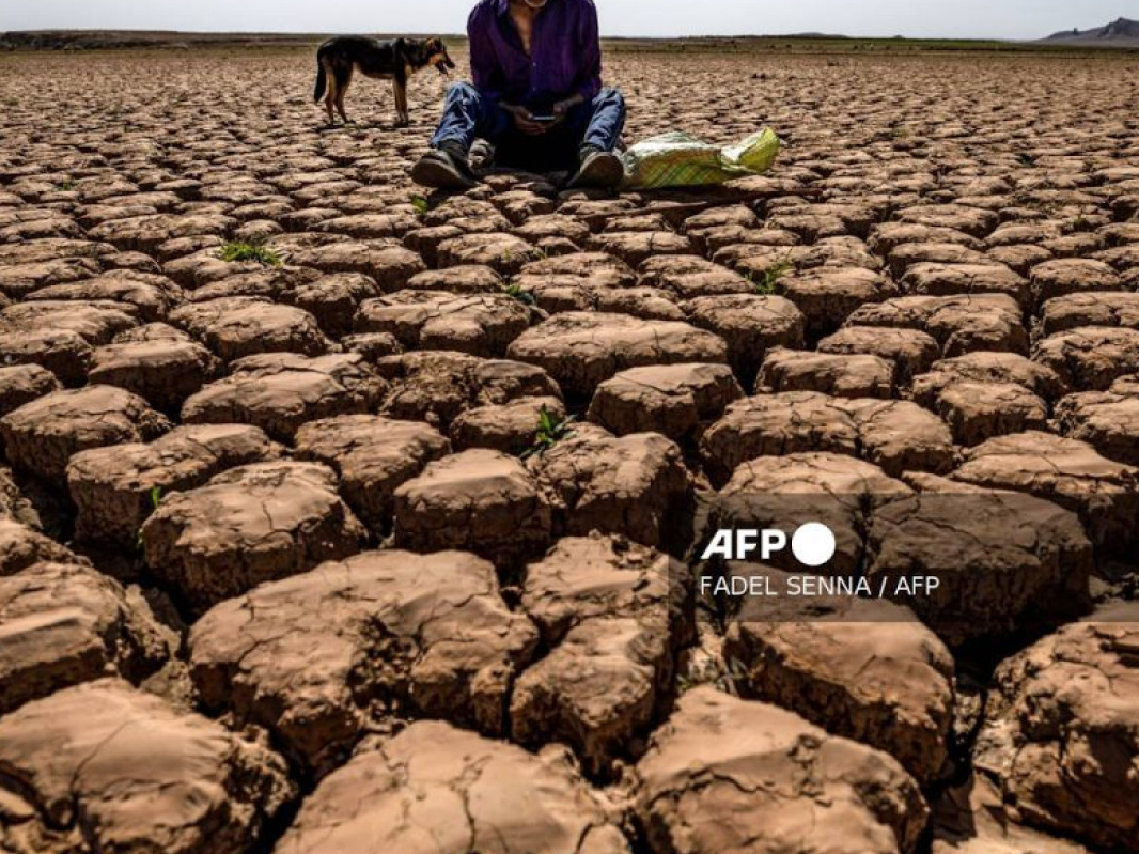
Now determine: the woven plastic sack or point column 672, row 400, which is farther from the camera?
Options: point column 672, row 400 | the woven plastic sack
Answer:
the woven plastic sack
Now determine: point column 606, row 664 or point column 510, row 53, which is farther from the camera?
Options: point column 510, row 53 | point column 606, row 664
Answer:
point column 510, row 53
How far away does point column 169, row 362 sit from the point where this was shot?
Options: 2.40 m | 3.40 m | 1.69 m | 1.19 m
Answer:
2.40 m
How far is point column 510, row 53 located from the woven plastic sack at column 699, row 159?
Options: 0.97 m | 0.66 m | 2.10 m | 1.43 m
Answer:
0.97 m
